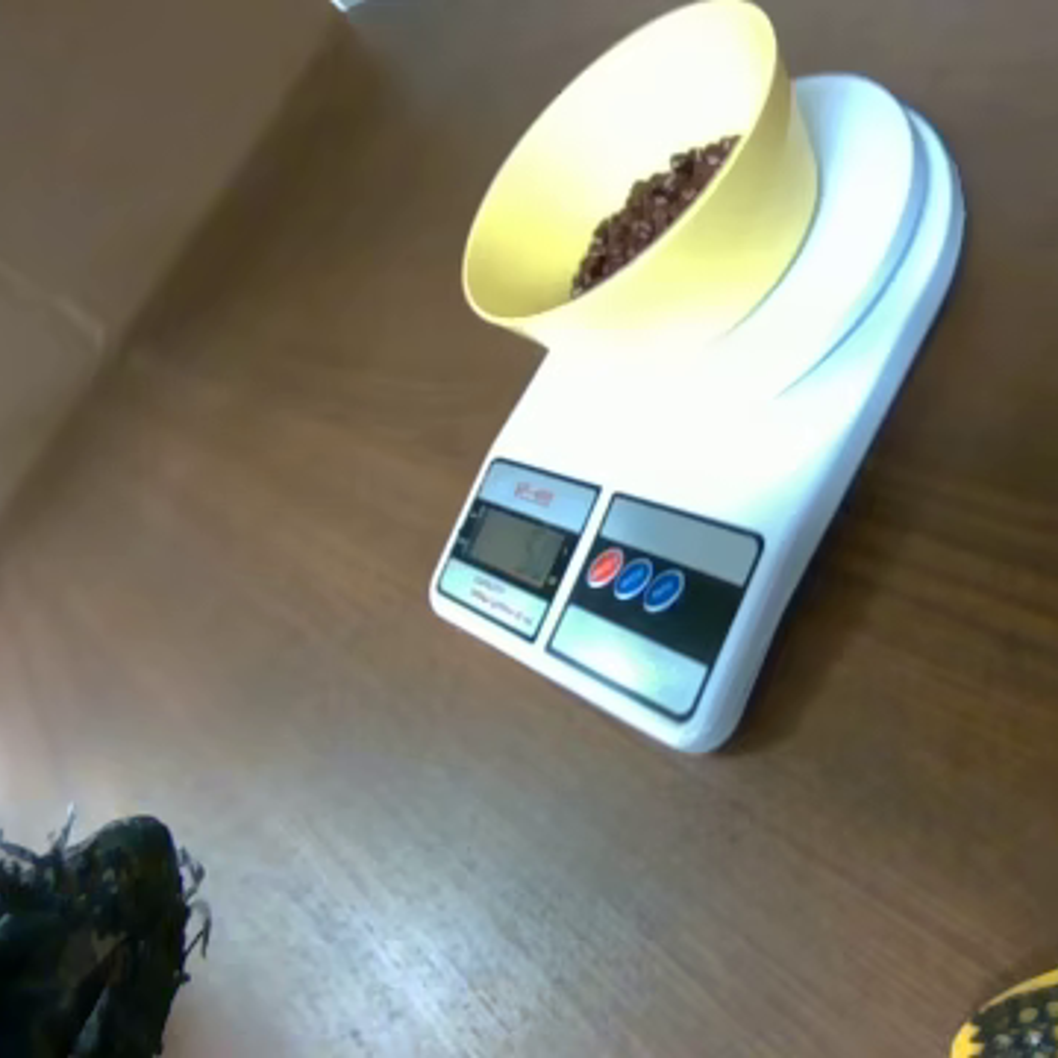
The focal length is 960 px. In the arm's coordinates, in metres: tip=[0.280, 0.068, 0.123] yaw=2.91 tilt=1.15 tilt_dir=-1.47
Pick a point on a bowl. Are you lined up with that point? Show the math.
Bowl: at (692, 83)
Going straight down, the gripper lands at: (1046, 1034)
Gap right in the picture ≈ -0.032 m
Gap up in the picture ≈ 0.272 m
Picture right, in the arm's axes = (cos(yaw), sin(yaw)) = (cos(2.91), sin(2.91)) = (-0.973, 0.230)
Picture up, in the arm's axes = (-sin(yaw), cos(yaw)) = (-0.230, -0.973)
Move = gap right · picture right + gap up · picture up = -0.032 · (-0.973, 0.230) + 0.272 · (-0.230, -0.973) = (-0.031, -0.272) m
Target = tip + move = (0.280, 0.068) + (-0.031, -0.272) = (0.249, -0.204) m
Length of the move = √((-0.031)² + (-0.272)²) = 0.274 m
Lined up (within 0.02 m)? 0.274 ≥ 0.02, so no
